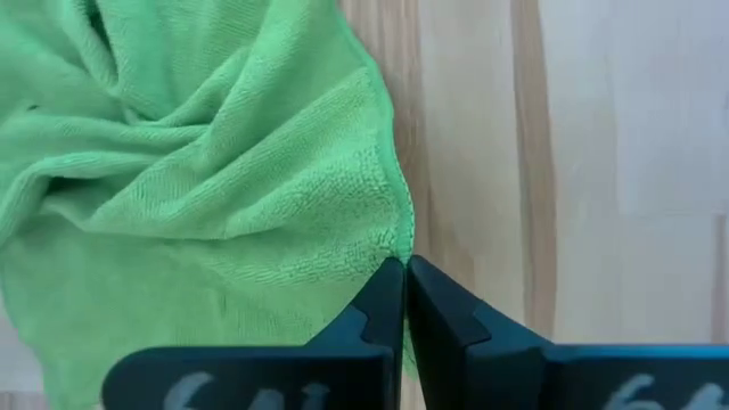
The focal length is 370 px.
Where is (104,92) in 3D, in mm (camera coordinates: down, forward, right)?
(-64, 200, -144)

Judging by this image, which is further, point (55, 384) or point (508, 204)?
point (55, 384)

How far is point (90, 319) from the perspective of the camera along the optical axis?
0.736ft

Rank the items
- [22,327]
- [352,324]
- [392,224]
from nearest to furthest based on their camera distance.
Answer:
[352,324], [392,224], [22,327]

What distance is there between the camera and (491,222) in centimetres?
18.8

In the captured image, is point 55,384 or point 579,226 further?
point 55,384

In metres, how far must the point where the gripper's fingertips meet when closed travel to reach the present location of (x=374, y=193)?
0.051

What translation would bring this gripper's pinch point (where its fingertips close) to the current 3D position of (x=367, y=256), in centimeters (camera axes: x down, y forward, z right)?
(0.1, 4.4, -1.0)

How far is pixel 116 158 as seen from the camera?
196 millimetres

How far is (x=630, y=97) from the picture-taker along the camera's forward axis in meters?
0.173

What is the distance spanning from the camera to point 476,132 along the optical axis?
18.7 cm

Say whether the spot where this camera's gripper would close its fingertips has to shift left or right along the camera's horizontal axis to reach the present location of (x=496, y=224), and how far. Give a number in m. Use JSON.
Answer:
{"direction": "right", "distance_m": 0.055}

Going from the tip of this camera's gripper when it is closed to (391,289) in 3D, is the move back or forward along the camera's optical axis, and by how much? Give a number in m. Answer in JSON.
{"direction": "back", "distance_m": 0.029}

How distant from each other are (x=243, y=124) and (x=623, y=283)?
0.664ft

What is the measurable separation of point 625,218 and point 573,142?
0.145 ft

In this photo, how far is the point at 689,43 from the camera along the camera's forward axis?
0.550ft

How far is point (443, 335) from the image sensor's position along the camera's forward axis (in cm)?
6.8

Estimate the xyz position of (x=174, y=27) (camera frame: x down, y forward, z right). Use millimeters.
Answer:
(-96, 193, -102)

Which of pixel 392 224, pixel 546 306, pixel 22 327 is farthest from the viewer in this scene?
pixel 22 327

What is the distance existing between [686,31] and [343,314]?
0.207 metres

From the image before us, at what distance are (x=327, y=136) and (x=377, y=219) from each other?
1.85 inches

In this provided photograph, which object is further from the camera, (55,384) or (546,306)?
(55,384)

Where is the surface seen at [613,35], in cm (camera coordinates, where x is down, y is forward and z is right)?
(-8.2, 17.3, 11.7)

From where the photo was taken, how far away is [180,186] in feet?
0.615

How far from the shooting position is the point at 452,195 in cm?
19.1

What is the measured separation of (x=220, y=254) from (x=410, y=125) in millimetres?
121
